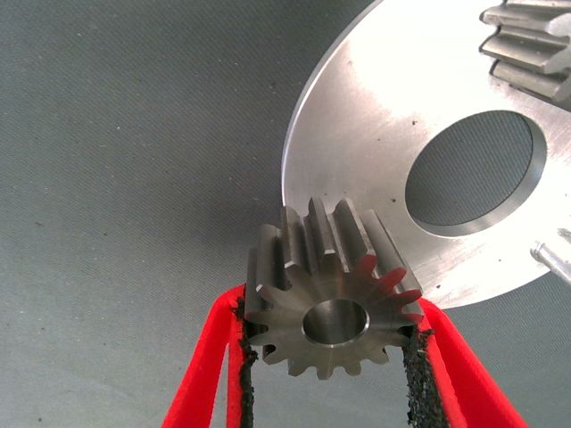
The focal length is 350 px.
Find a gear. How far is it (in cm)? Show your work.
Pixel: (332, 293)
Endpoints: (246, 288), (419, 288)
Apparent span = 419 - 246 = 173 px
Actual span ≈ 3.9 cm
Depth = focal length × actual span / apparent span = 350 × 3.9 / 173 = 7.9 cm
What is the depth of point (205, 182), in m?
0.122
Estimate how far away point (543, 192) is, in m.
0.128
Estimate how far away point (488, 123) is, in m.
0.117
